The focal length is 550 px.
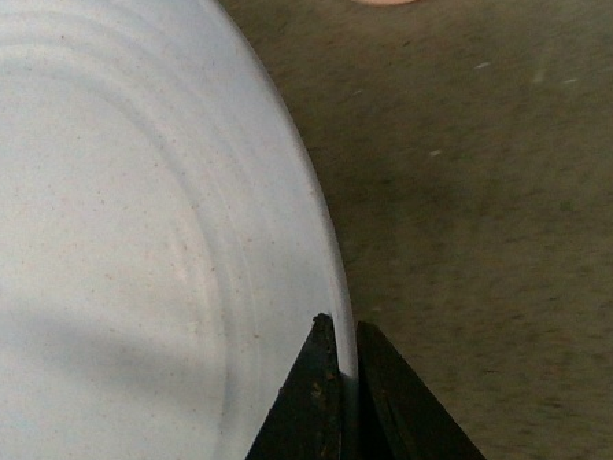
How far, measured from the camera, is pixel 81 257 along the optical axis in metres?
0.134

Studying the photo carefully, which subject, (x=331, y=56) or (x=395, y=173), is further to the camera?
(x=331, y=56)

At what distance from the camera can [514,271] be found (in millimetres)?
269

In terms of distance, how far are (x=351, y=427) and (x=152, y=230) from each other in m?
0.069

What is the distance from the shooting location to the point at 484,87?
0.307 m

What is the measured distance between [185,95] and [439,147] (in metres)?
0.207

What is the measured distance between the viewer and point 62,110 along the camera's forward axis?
0.446ft

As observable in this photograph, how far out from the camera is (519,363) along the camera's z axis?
0.253 meters

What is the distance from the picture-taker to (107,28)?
4.96 inches

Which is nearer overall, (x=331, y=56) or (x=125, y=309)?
(x=125, y=309)

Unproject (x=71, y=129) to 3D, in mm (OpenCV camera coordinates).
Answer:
(-59, -25, 135)

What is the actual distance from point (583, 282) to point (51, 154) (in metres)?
0.236

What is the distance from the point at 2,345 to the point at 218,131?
8.8cm

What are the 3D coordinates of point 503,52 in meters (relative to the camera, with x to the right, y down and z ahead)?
(0.112, -0.101, 0.312)

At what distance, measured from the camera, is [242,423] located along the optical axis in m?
0.121

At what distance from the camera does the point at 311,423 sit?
2.89 inches

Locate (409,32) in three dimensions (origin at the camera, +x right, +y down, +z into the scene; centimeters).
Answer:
(6.2, -11.9, 32.8)

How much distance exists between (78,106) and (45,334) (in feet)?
0.195

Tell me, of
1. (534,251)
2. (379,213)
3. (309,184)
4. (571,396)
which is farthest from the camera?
(379,213)

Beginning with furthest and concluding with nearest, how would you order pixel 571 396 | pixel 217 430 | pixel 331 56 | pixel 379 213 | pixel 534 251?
pixel 331 56 > pixel 379 213 > pixel 534 251 > pixel 571 396 > pixel 217 430

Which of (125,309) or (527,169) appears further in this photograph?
(527,169)

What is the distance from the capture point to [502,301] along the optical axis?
0.265 m

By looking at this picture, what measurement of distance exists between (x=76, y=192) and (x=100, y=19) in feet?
0.139
